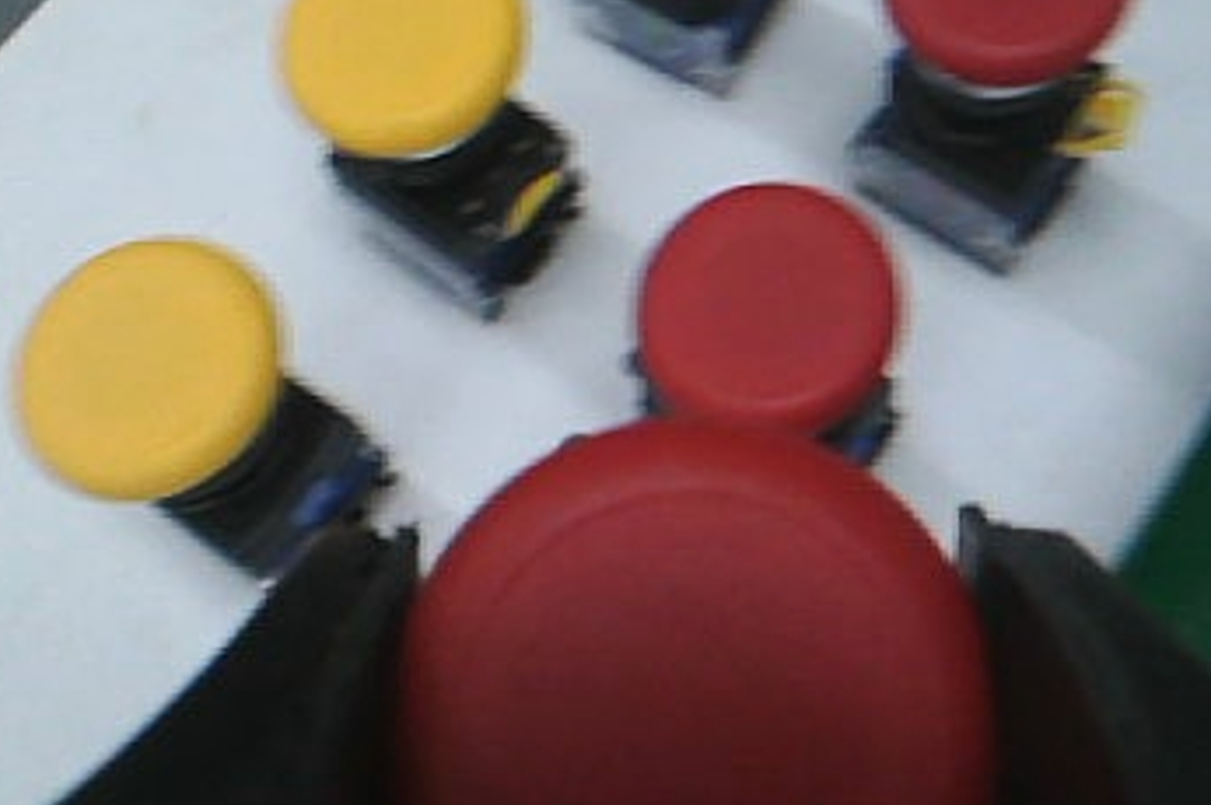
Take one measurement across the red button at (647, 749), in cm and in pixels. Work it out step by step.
Physical span ≈ 3.6 cm
Edges: (400, 749), (992, 749)
Apparent span = 992 - 400 = 592 px
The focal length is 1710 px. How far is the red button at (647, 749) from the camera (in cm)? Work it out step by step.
Depth = focal length * physical span / apparent span = 1710 * 3.6 / 592 = 10.4 cm
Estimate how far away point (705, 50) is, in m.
0.32
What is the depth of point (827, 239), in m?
0.24
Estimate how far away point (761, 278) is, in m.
0.24
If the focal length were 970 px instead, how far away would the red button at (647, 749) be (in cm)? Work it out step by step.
Depth = focal length * physical span / apparent span = 970 * 3.6 / 592 = 5.9 cm
